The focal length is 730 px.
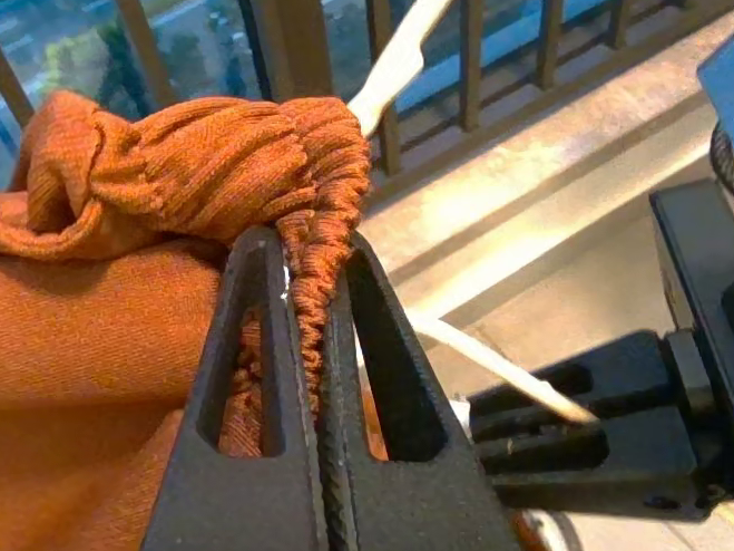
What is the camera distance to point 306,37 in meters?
0.803

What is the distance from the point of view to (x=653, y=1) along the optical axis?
44.58 inches

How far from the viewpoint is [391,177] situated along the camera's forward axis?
1.005 metres

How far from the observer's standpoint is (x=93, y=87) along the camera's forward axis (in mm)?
685

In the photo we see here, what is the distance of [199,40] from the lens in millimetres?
742

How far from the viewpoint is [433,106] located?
3.377 feet
